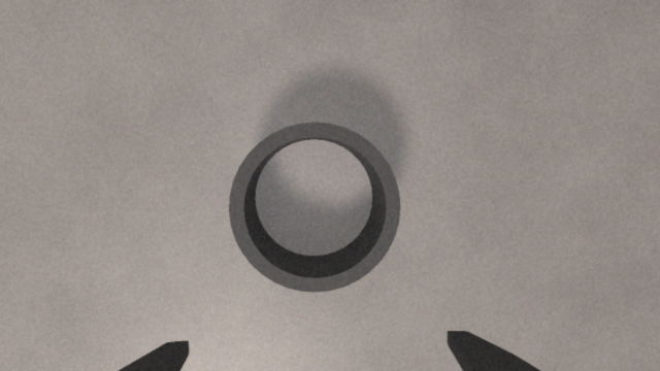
camera-to-surface at 138,216 distance:
0.263 m
distance from camera to the surface at 83,79:
0.254 m
measured depth of the surface at 50,308:
0.265 m
3D distance between the surface at 362,350 and the surface at 138,216:
0.171 m
the surface at 37,56 depth (from camera):
0.251 m
the surface at 477,269 z distance from camera:
0.278 m
